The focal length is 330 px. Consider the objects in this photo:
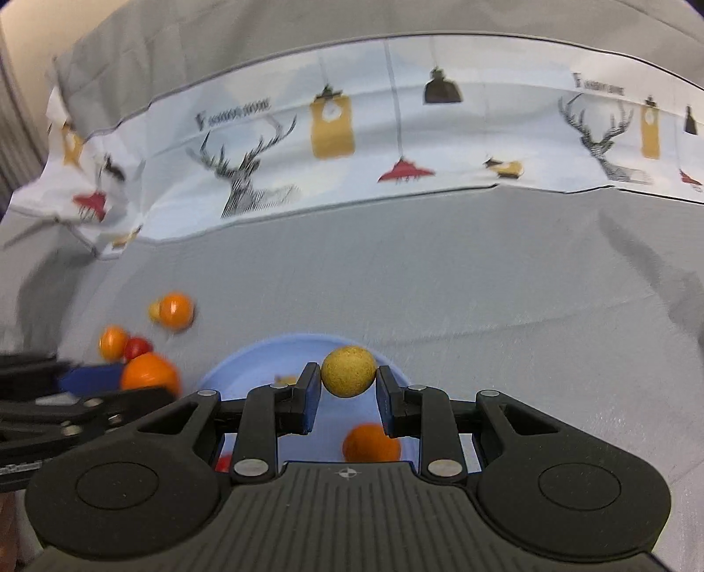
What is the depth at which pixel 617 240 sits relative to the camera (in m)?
0.287

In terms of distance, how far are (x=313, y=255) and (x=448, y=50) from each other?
0.365m

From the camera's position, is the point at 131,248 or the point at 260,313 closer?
the point at 260,313

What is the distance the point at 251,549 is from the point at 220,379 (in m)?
0.238

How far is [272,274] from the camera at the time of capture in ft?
1.156

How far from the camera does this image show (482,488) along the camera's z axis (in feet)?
0.161

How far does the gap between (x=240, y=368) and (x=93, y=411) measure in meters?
0.157

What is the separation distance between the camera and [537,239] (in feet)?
1.042

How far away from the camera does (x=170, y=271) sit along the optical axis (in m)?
0.386

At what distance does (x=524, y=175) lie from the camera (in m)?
0.383

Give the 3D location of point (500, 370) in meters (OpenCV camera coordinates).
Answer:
(0.120, 0.060, 0.239)

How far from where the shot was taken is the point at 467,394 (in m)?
0.231

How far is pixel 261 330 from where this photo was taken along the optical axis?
0.306 m

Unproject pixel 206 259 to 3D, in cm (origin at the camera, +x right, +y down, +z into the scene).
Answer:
(-18.3, -4.5, 38.9)

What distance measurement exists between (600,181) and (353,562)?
1.835 ft

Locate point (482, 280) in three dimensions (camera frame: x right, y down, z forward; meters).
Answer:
(0.127, -0.014, 0.299)

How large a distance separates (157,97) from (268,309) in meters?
0.425

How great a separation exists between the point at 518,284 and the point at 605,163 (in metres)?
0.370

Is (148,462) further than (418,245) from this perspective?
No

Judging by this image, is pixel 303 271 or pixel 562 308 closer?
pixel 562 308

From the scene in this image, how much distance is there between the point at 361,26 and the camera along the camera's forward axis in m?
0.360

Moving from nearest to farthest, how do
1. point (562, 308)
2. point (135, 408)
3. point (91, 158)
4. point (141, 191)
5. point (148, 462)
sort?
point (148, 462) < point (135, 408) < point (562, 308) < point (91, 158) < point (141, 191)

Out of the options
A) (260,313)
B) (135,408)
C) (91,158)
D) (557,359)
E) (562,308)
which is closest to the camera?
(135,408)
